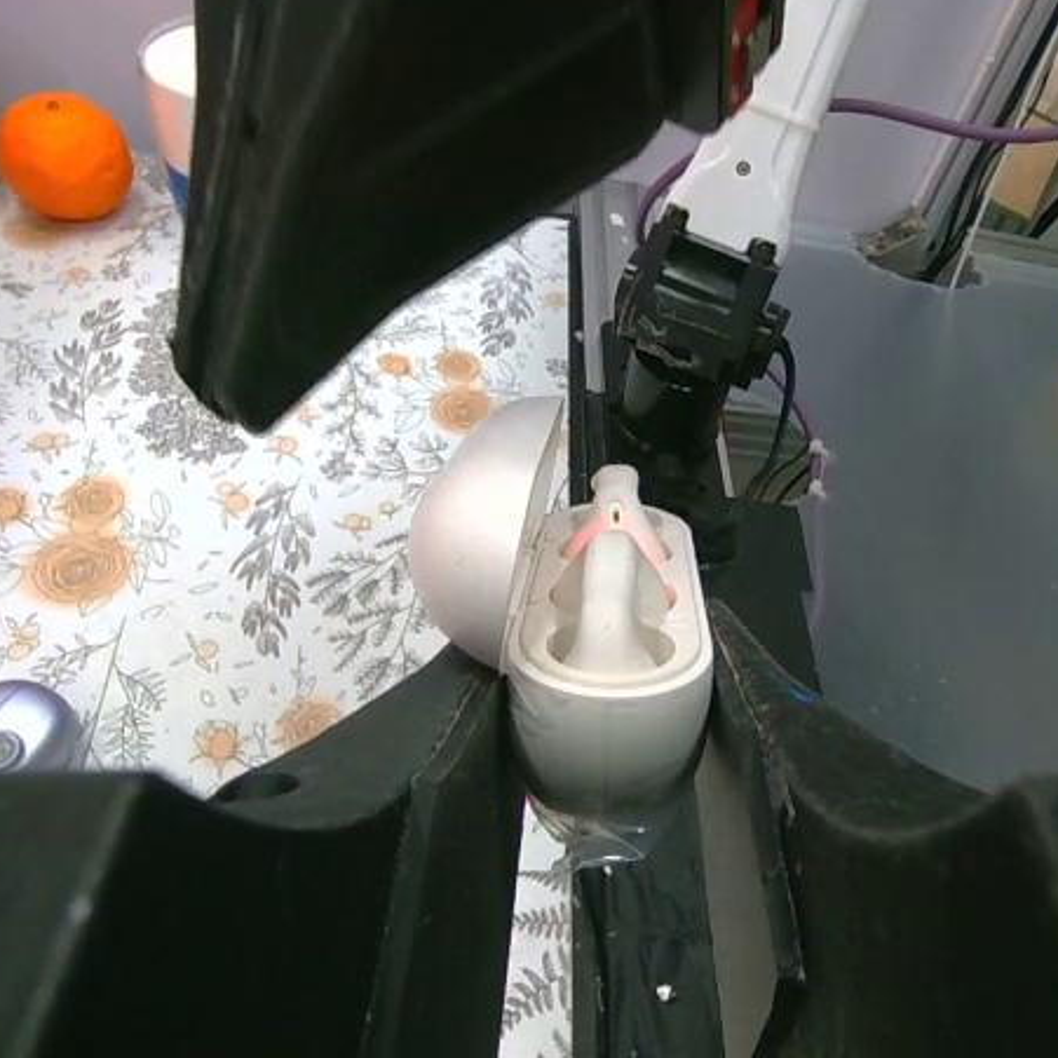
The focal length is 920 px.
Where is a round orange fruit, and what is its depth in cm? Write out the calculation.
Location: (62, 153)
Opposite edges: (64, 92), (64, 219)
Apparent size = 219 - 92 = 127 px
Real size ≈ 7.6 cm
Distance from the camera = focal length · real size / apparent size = 920 · 7.6 / 127 = 55.1 cm
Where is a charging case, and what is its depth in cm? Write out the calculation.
Location: (582, 601)
Opposite edges: (475, 431), (680, 781)
Apparent size = √((680 - 475)² + (781 - 431)²) = 406 px
Real size ≈ 4.9 cm
Distance from the camera = focal length · real size / apparent size = 920 · 4.9 / 406 = 11.1 cm
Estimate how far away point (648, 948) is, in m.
0.373
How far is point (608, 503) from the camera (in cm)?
13.0
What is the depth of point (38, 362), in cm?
51.1
